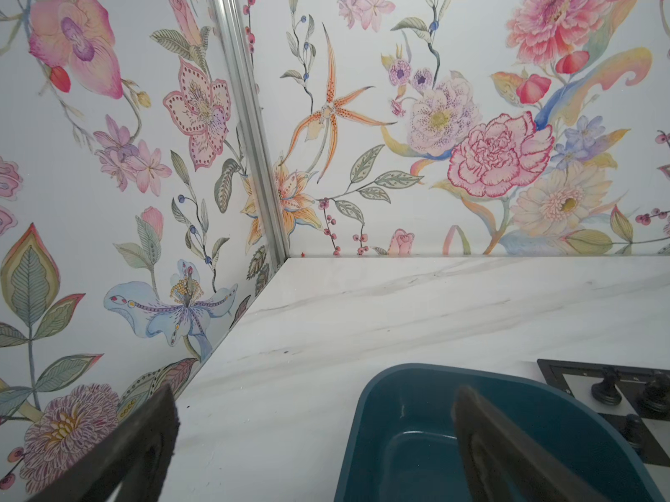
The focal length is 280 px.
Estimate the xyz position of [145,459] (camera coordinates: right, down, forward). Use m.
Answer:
(-0.054, 0.056, 0.078)

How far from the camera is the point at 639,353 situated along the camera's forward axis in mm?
319

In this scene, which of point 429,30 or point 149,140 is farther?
point 429,30

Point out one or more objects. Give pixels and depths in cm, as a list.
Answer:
- teal tray (391,413): 25.4 cm

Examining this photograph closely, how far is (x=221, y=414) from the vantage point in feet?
1.01

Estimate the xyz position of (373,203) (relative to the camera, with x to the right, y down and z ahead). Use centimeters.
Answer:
(7.8, -9.4, 59.4)

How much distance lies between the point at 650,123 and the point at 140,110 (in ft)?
2.41

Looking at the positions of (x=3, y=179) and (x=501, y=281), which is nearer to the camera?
(x=3, y=179)

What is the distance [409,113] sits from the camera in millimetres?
517

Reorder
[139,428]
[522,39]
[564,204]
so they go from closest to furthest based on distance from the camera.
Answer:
[139,428]
[522,39]
[564,204]

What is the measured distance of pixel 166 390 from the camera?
0.293 ft

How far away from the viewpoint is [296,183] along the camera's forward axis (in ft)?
2.02

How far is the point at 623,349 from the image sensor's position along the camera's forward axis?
0.33m

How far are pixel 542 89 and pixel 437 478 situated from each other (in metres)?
0.53

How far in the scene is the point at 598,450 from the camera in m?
0.20

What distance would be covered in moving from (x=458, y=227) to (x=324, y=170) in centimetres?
28.9

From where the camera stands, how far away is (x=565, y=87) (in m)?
0.46

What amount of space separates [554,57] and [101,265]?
0.68 m
